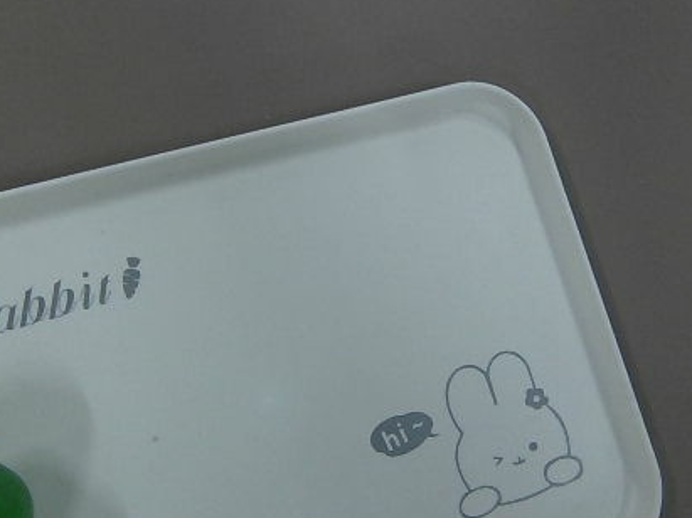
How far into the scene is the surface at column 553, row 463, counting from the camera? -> 35.0 centimeters.
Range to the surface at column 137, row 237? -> 32.5 centimeters.
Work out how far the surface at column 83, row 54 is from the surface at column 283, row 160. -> 9.7 centimeters.
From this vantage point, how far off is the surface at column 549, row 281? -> 36.1 centimeters.
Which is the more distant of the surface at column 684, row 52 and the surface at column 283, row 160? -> The surface at column 684, row 52.
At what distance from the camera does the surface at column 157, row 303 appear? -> 32.3 centimeters.
